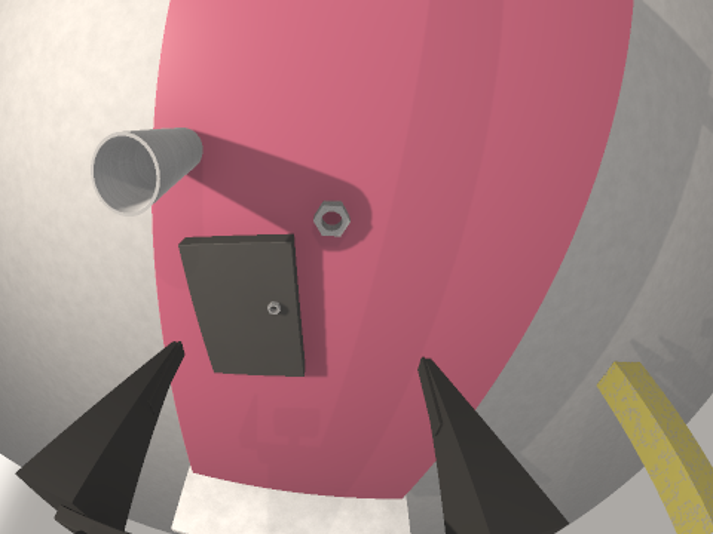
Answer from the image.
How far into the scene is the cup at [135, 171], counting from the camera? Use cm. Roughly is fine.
25 centimeters
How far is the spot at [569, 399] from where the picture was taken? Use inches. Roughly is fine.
62 inches
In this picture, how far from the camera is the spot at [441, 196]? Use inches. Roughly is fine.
13 inches
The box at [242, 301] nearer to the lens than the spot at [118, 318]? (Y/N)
Y
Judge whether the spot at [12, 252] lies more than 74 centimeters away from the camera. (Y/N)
Y
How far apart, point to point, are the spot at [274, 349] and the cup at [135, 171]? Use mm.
260 millimeters
